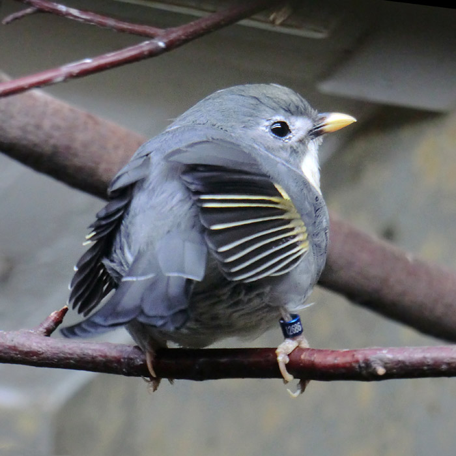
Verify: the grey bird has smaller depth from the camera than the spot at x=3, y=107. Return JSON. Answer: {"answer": true}
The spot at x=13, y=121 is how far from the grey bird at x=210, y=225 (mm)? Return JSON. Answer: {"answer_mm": 160}
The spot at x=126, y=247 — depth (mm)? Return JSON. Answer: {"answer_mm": 310}
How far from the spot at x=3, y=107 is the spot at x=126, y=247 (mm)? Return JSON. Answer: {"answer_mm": 135}
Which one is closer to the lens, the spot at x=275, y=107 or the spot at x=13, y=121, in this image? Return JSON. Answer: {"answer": "spot at x=275, y=107"}
